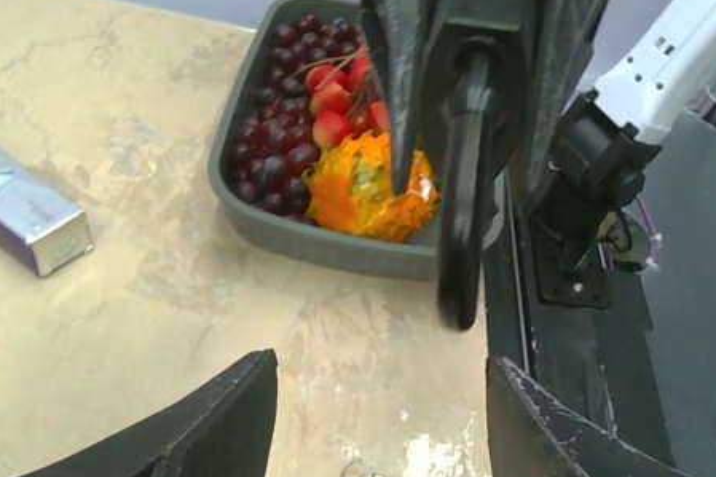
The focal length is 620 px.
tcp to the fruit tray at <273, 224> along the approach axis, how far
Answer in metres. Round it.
Roughly 0.27 m.
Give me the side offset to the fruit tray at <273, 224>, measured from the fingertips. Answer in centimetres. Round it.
Should be 10 cm left.
